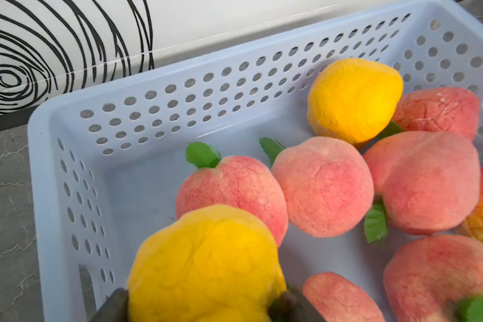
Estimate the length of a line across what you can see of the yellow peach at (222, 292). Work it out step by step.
Actual span ≈ 4.9 cm
Edge pixels: (128, 293), (283, 292)
Span in pixels = √((283 − 128)² + (293 − 292)²) = 155 px
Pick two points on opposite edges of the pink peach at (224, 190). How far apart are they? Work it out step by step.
Actual span ≈ 6.5 cm
Edge pixels: (185, 180), (286, 208)
Span in pixels = √((286 − 185)² + (208 − 180)²) = 105 px
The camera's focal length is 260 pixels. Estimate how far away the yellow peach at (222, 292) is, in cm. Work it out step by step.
Distance from the camera = focal length × actual span ÷ span in pixels = 260 × 4.9 ÷ 155 = 8.2 cm
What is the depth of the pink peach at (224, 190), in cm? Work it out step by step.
Distance from the camera = focal length × actual span ÷ span in pixels = 260 × 6.5 ÷ 105 = 16.1 cm
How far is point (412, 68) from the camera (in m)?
0.250
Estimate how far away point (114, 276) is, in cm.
17.7
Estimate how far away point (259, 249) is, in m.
0.086
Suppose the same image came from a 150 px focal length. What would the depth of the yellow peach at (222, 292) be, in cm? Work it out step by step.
Distance from the camera = focal length × actual span ÷ span in pixels = 150 × 4.9 ÷ 155 = 4.7 cm
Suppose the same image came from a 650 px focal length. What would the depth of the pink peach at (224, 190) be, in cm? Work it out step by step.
Distance from the camera = focal length × actual span ÷ span in pixels = 650 × 6.5 ÷ 105 = 40.2 cm
